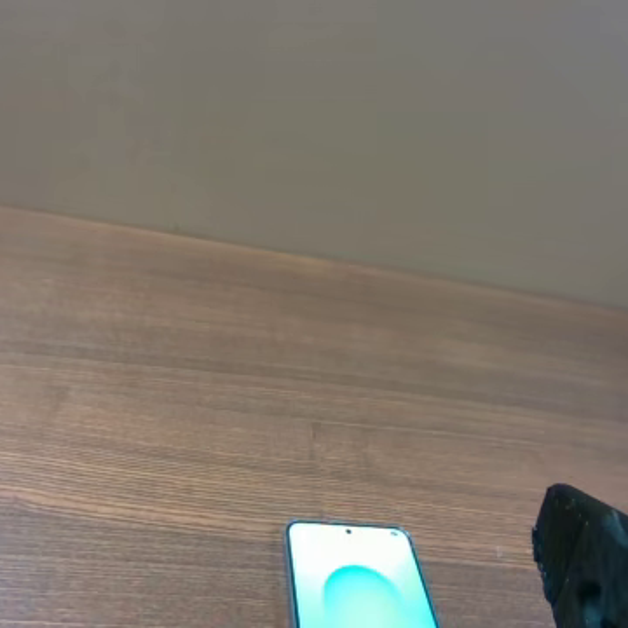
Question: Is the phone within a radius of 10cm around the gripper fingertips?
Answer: No.

